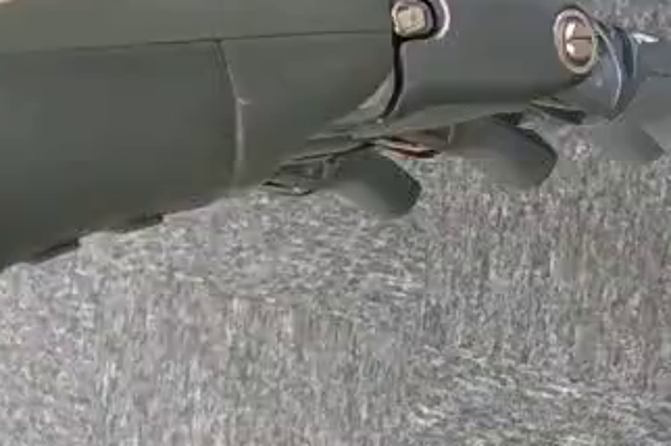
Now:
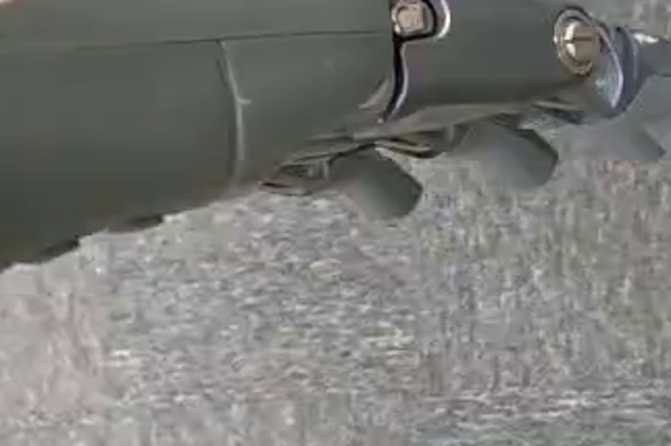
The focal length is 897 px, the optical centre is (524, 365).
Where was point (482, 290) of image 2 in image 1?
[498, 260]
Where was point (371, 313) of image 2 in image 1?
[385, 250]
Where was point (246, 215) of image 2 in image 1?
hidden
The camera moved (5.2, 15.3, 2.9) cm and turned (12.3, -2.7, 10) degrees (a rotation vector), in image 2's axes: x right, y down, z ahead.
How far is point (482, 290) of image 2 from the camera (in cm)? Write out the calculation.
Same point in image 1: (498, 260)
Lens distortion: small
Without the rotation = (498, 260) rotated by (-12.3, 2.7, -10) degrees = (539, 455)
Shift in y = 455 − 290 = 165 px
Pixels from centre = 455 − 365 = 90 px
Depth = (focal length × move down − pixels from centre × move ahead) ÷ shift = (897 × 15.3 − 90 × 2.9) ÷ 165 = (13724.1 − 261) ÷ 165 = 13463.1 ÷ 165 = 81.6 cm
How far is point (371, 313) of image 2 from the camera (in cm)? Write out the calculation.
Same point in image 1: (385, 250)
Lens distortion: small
Without the rotation = (385, 250) rotated by (-12.3, 2.7, -10) degrees = (427, 465)
Shift in y = 465 − 313 = 152 px
Pixels from centre = 465 − 365 = 100 px
Depth = (focal length × move down − pixels from centre × move ahead) ÷ shift = (897 × 15.3 − 100 × 2.9) ÷ 152 = (13724.1 − 290) ÷ 152 = 13434.1 ÷ 152 = 88.4 cm
